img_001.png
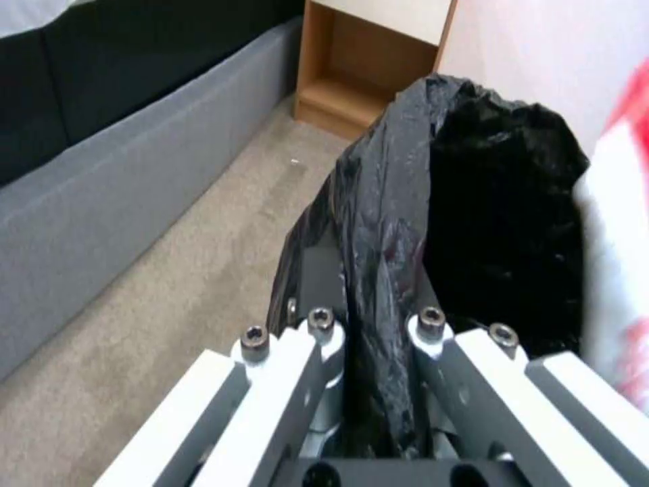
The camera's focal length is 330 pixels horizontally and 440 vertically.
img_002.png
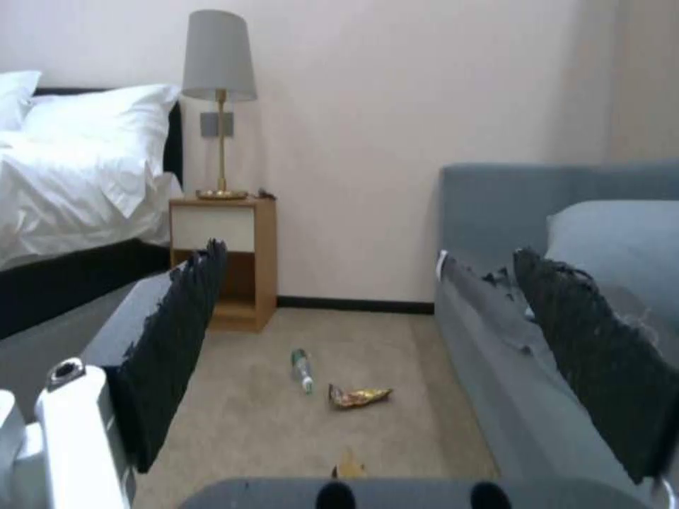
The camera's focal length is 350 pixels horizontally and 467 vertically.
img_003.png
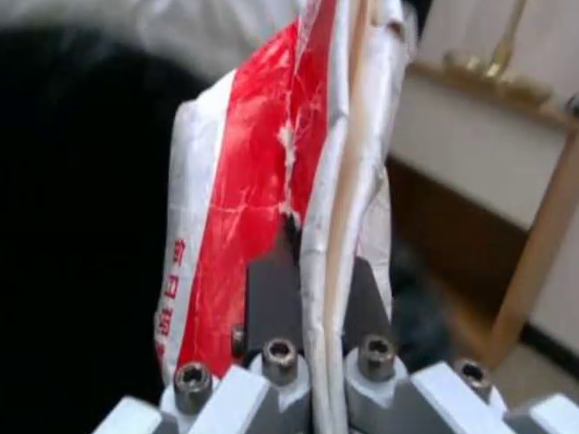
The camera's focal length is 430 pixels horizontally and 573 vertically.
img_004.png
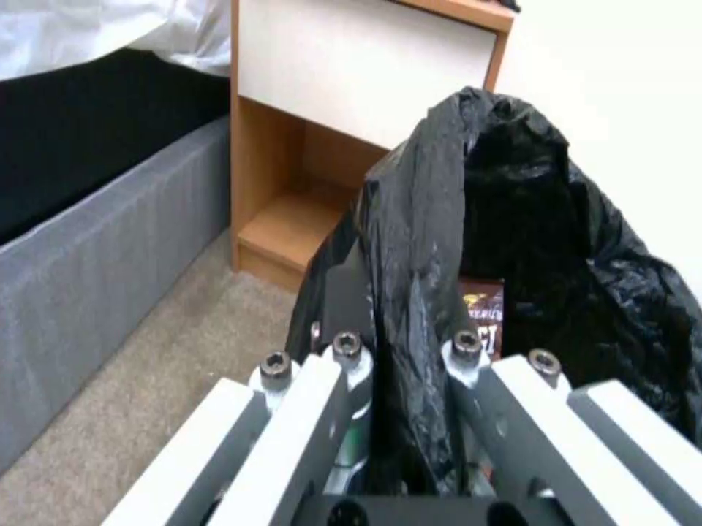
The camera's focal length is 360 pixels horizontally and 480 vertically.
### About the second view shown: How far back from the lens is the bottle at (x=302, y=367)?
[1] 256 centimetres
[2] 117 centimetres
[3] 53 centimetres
2

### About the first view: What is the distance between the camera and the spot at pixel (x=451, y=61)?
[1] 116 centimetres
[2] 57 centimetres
1

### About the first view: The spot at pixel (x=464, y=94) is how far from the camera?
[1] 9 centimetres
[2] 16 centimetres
2

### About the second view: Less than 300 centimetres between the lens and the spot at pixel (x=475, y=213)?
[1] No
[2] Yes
2

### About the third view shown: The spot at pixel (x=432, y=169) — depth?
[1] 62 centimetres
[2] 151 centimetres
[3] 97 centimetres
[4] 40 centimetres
3

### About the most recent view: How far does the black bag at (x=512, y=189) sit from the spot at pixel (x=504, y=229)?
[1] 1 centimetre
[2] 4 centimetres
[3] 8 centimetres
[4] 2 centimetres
4

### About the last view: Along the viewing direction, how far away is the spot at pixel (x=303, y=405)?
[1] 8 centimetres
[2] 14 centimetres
1

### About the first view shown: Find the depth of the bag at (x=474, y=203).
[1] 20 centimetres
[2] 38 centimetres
1

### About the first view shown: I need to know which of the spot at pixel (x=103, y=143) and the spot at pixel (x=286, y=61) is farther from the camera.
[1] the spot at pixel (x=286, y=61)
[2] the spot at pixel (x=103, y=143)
1

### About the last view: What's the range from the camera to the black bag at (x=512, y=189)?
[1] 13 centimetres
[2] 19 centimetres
2

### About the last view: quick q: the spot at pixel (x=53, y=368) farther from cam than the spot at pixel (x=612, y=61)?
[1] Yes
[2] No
2

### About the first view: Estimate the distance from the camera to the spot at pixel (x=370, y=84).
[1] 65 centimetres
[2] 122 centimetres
2

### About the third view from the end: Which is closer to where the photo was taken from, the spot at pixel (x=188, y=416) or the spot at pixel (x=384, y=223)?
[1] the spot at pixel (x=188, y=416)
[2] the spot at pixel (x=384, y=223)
1

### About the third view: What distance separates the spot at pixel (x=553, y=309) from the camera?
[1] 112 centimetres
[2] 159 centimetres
1

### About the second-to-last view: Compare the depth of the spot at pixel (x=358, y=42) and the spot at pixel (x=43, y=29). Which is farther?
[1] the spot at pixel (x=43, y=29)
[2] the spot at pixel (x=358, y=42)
1

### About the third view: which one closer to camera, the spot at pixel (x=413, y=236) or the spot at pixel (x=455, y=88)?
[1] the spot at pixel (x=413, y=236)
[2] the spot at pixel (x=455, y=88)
2

